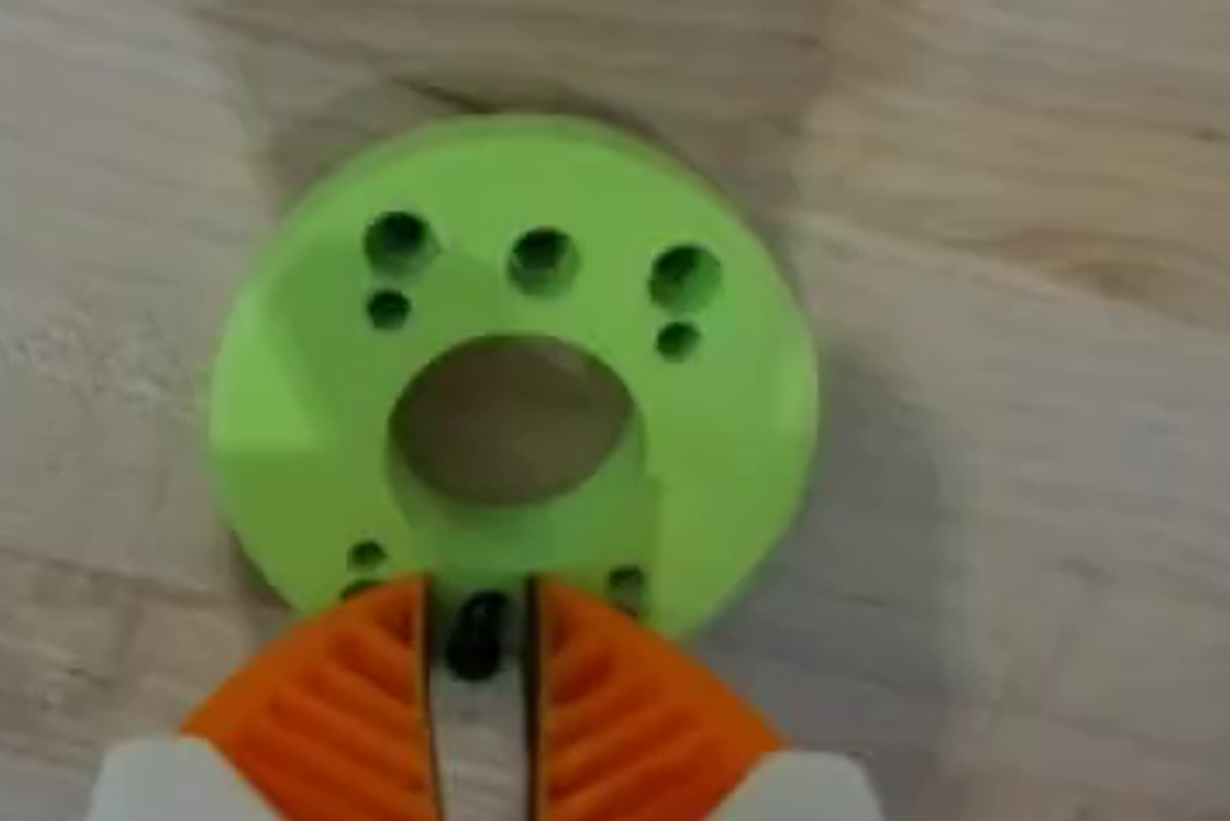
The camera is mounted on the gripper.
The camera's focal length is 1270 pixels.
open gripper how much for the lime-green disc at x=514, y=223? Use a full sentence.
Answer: The breadth of the lime-green disc at x=514, y=223 is about 8.4 cm.
